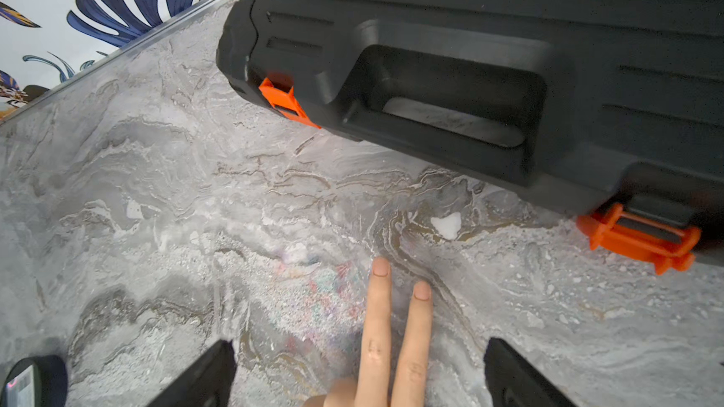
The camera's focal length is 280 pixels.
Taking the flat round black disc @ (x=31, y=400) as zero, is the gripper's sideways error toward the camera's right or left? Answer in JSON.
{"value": "right"}

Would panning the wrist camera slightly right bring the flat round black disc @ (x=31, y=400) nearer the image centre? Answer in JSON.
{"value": "no"}

